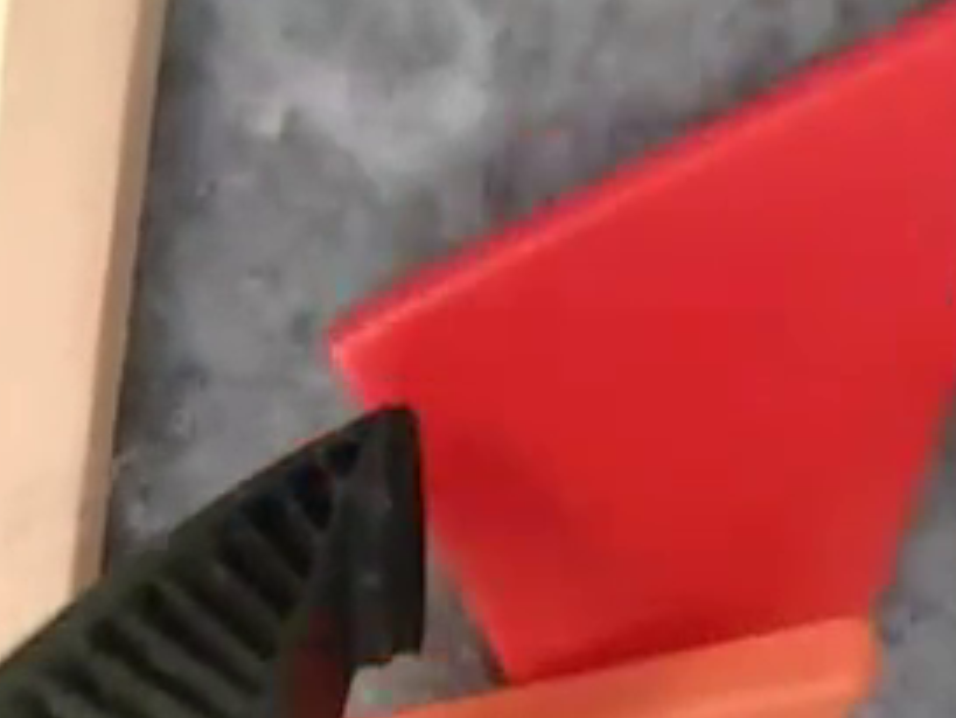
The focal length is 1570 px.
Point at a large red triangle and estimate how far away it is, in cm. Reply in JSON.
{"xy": [688, 380], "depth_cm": 12.5}
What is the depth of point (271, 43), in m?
0.127
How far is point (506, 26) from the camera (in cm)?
12.7
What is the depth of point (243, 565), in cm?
10.5
